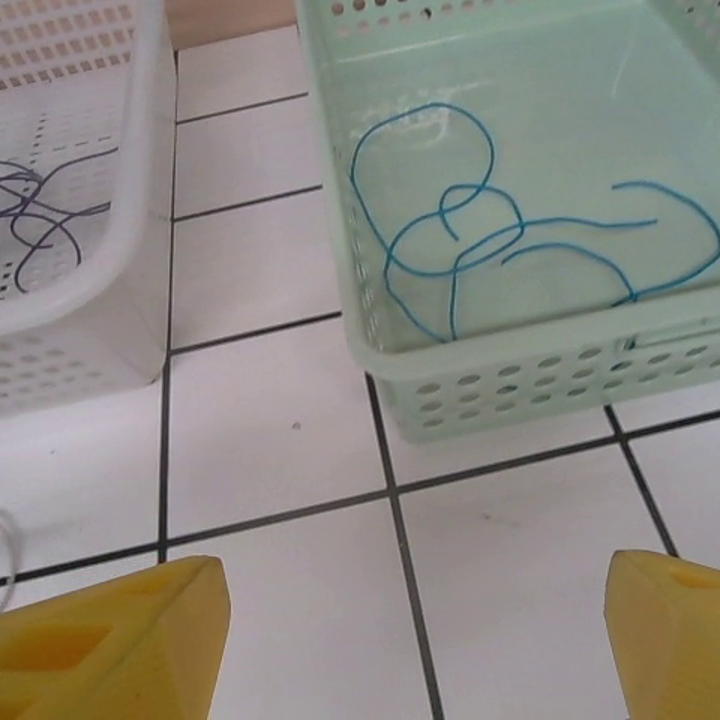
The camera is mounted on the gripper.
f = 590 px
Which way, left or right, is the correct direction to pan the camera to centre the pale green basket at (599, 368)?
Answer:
Right
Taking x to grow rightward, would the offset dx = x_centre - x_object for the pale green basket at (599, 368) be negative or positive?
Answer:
Negative
